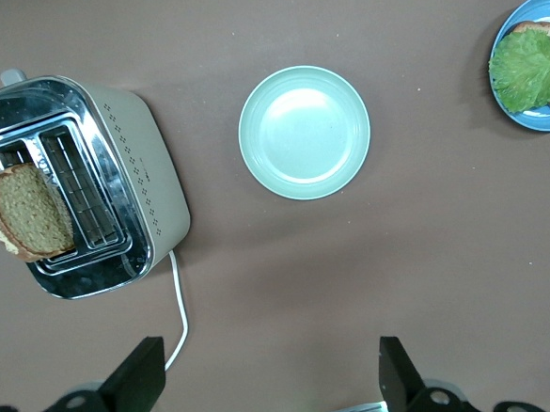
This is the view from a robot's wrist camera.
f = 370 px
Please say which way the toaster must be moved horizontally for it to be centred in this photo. Right
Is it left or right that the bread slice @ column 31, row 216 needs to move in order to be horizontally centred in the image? Right
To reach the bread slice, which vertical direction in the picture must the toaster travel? Down
